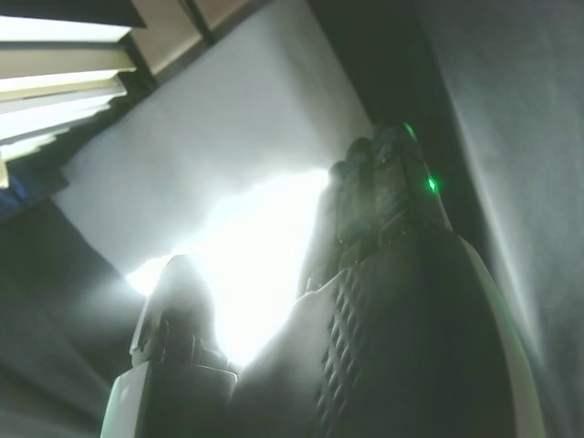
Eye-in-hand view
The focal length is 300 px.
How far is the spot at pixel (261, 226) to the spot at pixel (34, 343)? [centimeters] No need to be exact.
60 cm
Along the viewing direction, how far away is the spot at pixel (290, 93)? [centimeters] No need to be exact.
37 cm
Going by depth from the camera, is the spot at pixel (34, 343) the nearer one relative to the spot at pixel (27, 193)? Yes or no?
No
